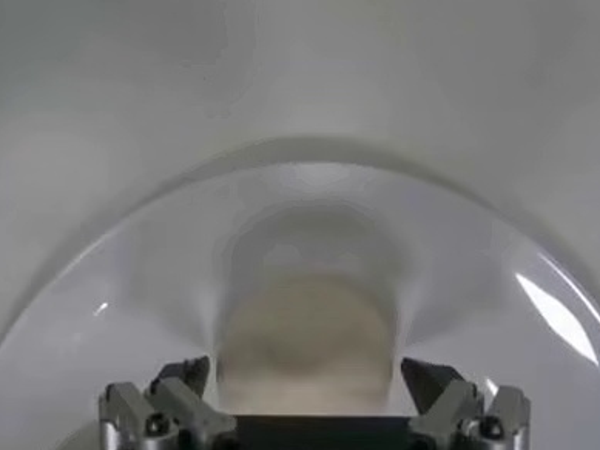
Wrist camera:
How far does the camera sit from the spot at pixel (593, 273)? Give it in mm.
263 millimetres
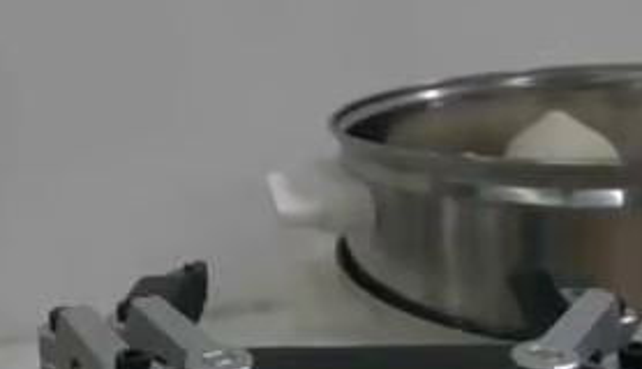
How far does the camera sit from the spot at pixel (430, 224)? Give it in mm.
313 millimetres
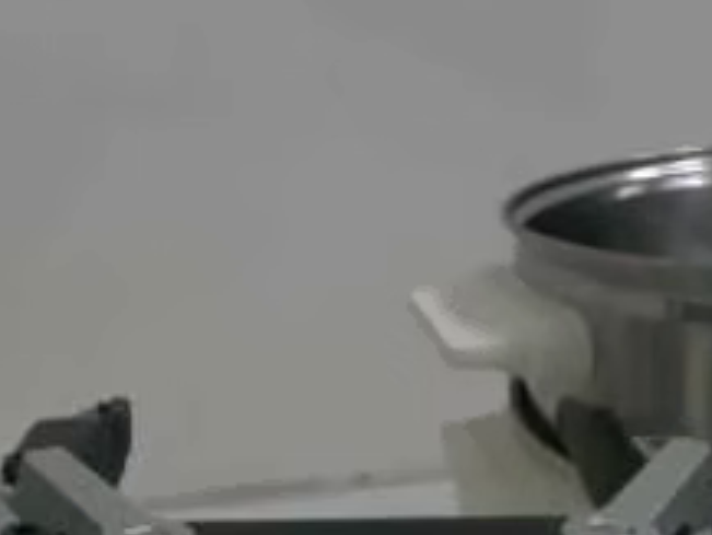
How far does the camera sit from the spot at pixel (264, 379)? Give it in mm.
723 millimetres
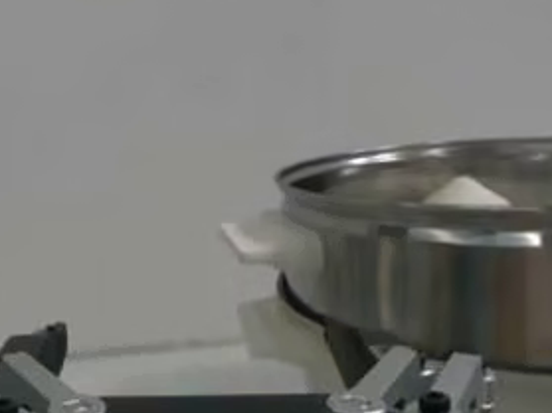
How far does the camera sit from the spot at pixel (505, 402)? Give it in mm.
307 millimetres
